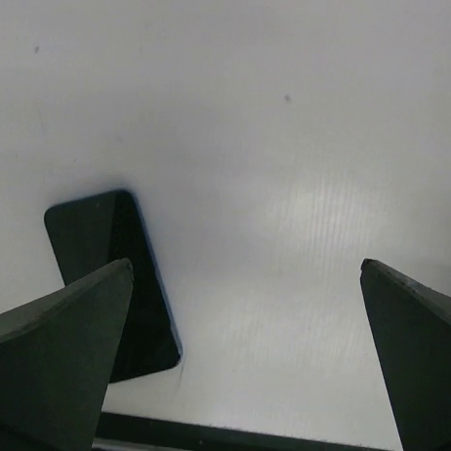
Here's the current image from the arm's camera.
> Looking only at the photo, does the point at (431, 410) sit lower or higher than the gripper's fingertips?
lower
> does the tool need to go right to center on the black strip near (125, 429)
no
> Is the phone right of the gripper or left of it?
left
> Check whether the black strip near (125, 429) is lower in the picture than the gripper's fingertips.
yes
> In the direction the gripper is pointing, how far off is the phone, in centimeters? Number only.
9.4
